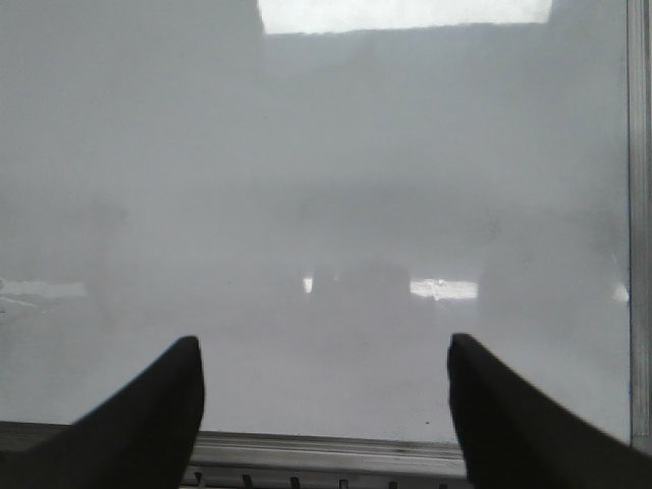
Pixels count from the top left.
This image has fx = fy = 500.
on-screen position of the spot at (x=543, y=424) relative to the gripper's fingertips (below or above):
below
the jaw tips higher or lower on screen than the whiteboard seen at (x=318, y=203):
lower
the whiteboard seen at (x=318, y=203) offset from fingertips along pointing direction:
19.8 cm
